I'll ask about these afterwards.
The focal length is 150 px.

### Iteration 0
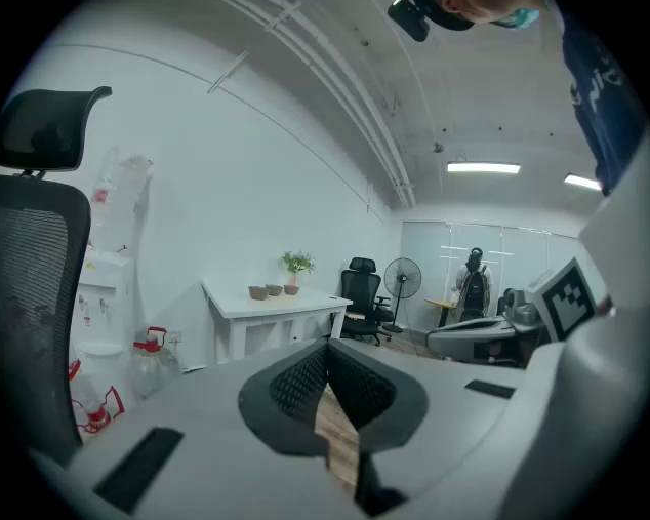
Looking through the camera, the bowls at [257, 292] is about 0.72 m away.
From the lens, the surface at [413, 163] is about 2.93 m away.
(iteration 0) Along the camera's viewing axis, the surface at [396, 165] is 2.40 m out.
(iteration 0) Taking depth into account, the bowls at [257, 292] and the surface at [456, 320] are 2.45 m apart.

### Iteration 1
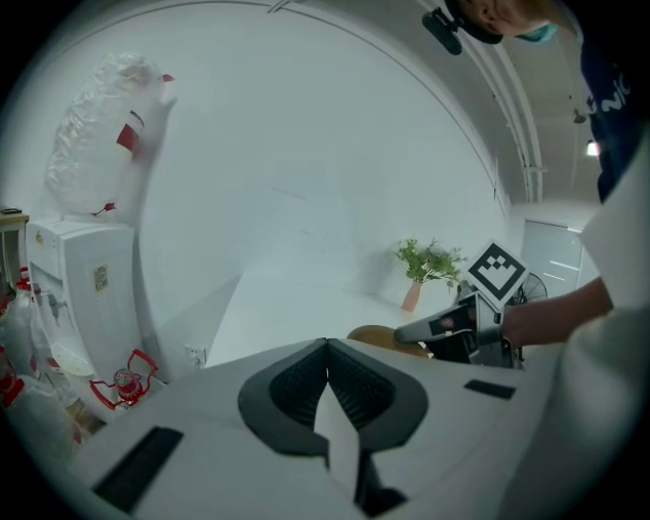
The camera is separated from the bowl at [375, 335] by 0.22 m.
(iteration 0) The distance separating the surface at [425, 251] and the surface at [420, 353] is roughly 2.24 m.
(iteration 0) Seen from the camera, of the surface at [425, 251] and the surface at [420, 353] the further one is the surface at [425, 251].
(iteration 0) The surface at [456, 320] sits 1.67 m from the camera.
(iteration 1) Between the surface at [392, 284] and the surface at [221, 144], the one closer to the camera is the surface at [221, 144].
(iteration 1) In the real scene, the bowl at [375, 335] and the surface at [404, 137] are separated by 0.90 m, point to point.
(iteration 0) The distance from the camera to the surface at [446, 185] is 3.05 m.
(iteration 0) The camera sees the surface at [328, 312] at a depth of 0.99 m.
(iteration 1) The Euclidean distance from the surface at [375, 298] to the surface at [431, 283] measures 0.53 m.
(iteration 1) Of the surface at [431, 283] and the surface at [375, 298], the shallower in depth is the surface at [375, 298].
